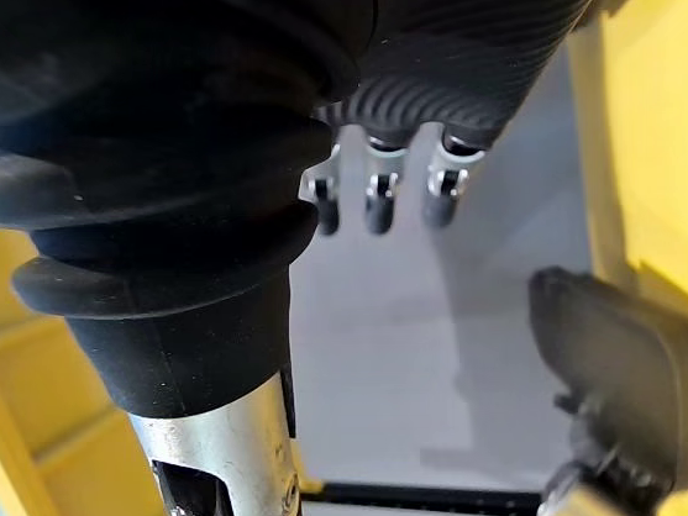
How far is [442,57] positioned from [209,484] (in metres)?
0.105

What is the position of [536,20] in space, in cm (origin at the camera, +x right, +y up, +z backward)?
(3.7, 4.5, -7.5)

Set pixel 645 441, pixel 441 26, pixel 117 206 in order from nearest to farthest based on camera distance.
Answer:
pixel 117 206
pixel 441 26
pixel 645 441

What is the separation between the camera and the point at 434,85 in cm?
8.8

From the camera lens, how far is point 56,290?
0.057 meters

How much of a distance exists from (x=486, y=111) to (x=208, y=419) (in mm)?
98

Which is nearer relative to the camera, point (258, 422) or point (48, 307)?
point (48, 307)

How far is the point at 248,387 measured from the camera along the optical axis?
0.078 meters

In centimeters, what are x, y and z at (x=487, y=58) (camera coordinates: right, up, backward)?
(3.0, 4.2, -8.2)

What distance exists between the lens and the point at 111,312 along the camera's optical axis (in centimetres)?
5.7

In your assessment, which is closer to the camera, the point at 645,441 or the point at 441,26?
the point at 441,26

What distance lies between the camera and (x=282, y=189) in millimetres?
67

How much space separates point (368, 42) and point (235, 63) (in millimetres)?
27

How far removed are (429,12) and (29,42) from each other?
0.060 m

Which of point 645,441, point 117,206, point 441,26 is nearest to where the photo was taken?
point 117,206

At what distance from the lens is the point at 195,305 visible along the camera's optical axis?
6.1 cm

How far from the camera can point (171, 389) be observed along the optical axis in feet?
0.233

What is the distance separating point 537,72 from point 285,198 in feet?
0.213

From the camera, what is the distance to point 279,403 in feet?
0.279

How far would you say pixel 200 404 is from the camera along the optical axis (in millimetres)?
74

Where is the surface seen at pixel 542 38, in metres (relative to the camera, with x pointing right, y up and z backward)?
(0.040, 0.044, -0.079)

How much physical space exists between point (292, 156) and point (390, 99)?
4.0cm
